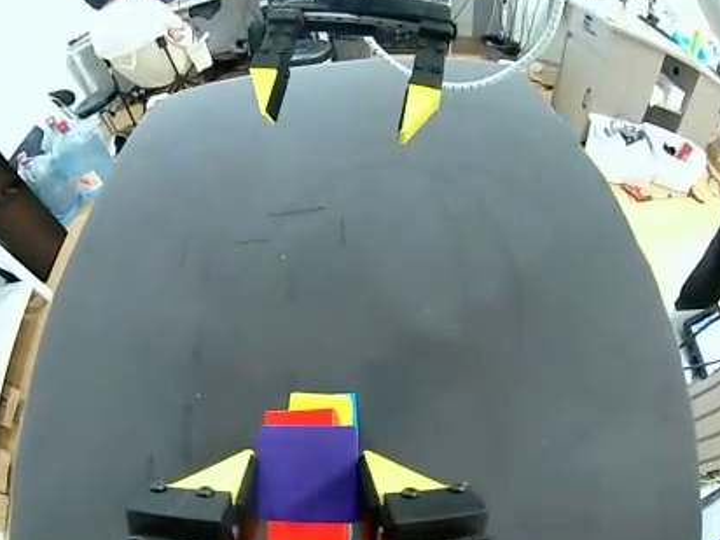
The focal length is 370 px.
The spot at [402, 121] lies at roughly twenty-one centimetres from the camera.
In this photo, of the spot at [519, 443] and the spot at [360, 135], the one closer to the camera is the spot at [519, 443].
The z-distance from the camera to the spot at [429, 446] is twenty-four centimetres.
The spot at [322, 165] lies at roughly forty-one centimetres from the camera.
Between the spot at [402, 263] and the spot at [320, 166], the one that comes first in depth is the spot at [402, 263].
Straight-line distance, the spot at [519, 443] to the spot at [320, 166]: thirty-four centimetres.
